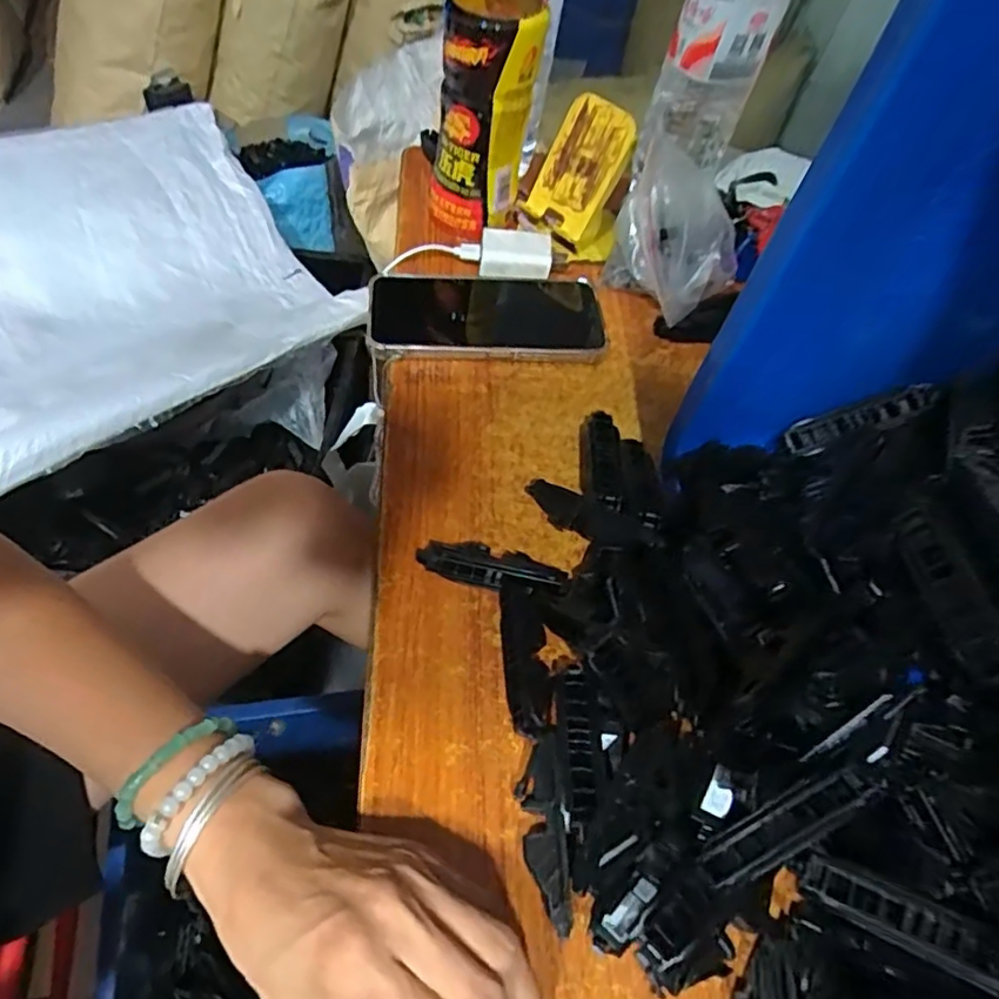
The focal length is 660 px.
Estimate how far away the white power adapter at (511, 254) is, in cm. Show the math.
Opposite edges: (479, 254), (552, 254)
Actual span: about 5.6 cm
Span in pixels = 552 - 479 = 73 px
Distance from the camera = focal length * actual span / span in pixels = 660 * 5.6 / 73 = 50.6 cm
